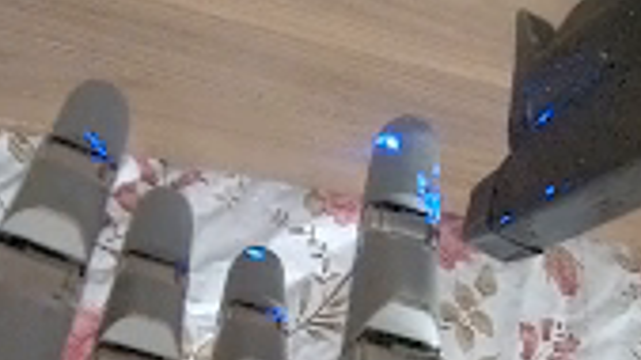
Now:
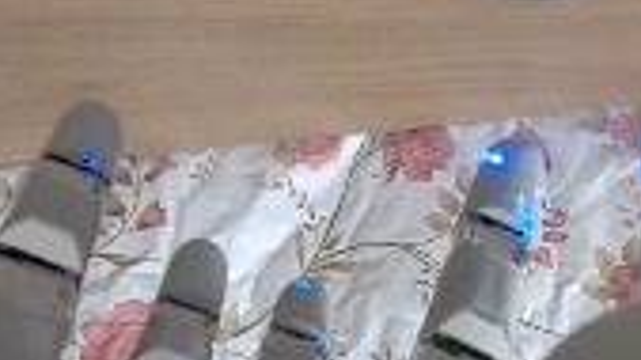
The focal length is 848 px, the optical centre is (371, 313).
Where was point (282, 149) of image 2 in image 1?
[313, 197]
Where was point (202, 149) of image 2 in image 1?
[234, 174]
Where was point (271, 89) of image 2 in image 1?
[315, 137]
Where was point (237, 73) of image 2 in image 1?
[284, 113]
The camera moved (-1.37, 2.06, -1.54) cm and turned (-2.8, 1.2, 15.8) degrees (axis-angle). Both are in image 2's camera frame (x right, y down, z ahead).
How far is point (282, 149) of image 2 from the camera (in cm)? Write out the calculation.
Match in image 1: (313, 197)
Lens distortion: small, but non-square pixels can throw off triangulation
Depth ≈ 64.3 cm
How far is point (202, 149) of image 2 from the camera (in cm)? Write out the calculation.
Match in image 1: (234, 174)
Lens distortion: small, but non-square pixels can throw off triangulation
Depth ≈ 61.9 cm
